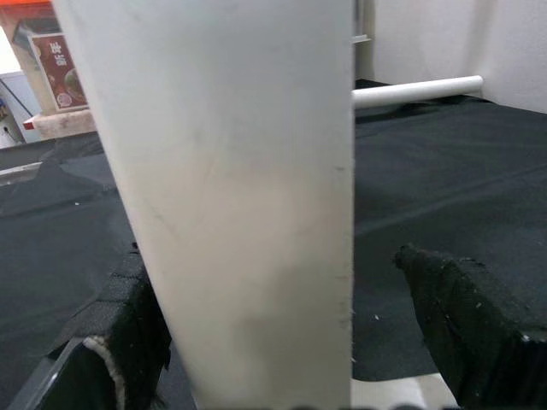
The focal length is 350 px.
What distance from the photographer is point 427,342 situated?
8.7cm

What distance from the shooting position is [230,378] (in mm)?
70

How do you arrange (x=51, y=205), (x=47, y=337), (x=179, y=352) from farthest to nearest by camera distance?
(x=51, y=205)
(x=47, y=337)
(x=179, y=352)

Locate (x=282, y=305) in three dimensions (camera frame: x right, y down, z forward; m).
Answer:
(0.001, 0.018, 0.063)

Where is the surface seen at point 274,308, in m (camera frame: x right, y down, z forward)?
(0.000, 0.019, 0.064)

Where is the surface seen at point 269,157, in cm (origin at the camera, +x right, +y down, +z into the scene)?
(-0.1, -0.7, 5.4)

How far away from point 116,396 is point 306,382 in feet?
0.122

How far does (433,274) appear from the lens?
0.084 metres

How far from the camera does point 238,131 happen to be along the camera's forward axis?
0.052 meters

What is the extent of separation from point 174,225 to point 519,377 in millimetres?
65

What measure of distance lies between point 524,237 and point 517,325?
0.230m

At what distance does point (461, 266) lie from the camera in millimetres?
77

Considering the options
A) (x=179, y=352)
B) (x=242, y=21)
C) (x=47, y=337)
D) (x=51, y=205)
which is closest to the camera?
(x=242, y=21)

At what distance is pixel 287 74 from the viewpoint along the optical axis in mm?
50

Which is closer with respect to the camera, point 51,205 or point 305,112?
point 305,112

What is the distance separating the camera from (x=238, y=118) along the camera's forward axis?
0.052m

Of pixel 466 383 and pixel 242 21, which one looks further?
pixel 466 383

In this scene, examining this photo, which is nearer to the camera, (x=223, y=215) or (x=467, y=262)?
(x=223, y=215)

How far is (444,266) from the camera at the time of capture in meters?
0.081

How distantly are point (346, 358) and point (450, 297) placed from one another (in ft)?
0.088

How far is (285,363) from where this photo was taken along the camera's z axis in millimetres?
70
